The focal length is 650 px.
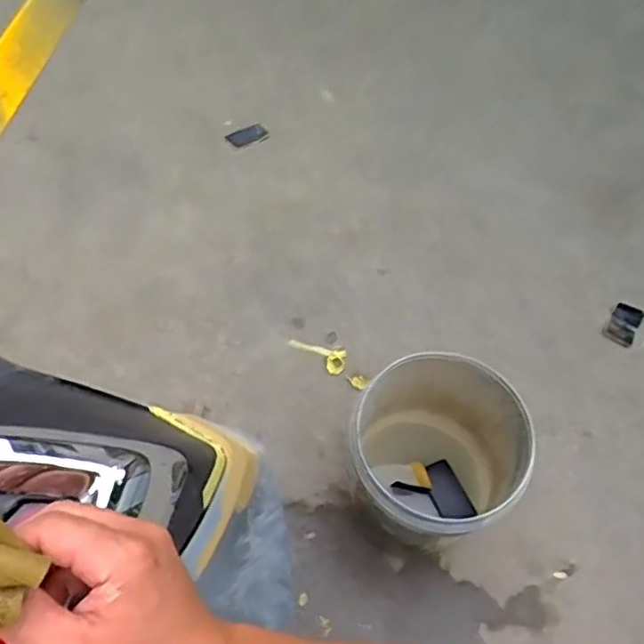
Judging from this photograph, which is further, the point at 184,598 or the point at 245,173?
the point at 245,173

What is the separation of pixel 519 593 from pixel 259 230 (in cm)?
104.8

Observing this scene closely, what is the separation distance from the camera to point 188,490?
45.4cm

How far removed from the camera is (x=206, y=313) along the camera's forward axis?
156.6 centimetres

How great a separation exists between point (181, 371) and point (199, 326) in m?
0.197

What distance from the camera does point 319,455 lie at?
1369 millimetres

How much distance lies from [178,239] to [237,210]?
0.171m

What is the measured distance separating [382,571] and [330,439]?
0.286 metres

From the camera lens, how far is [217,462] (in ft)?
1.750

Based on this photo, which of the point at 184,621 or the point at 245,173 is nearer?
the point at 184,621

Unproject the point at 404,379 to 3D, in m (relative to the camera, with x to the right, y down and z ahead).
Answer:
(0.162, 0.113, 1.282)

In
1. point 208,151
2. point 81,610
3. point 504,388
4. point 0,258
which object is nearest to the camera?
point 81,610

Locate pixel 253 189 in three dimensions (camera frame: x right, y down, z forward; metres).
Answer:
(-0.181, -0.349, 1.708)

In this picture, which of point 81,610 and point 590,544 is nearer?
point 81,610

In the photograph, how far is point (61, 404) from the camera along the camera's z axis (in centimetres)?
43.4

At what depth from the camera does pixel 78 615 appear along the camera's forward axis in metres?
0.283

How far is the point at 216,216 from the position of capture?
5.617 feet

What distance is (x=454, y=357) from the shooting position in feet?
3.740

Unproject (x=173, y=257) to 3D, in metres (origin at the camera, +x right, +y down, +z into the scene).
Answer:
(-0.384, -0.167, 1.686)

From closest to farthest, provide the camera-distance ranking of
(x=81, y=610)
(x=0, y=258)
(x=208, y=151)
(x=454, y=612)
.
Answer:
1. (x=81, y=610)
2. (x=454, y=612)
3. (x=0, y=258)
4. (x=208, y=151)

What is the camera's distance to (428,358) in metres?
1.189

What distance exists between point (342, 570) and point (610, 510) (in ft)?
2.092

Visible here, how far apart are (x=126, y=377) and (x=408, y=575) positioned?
2.228 feet
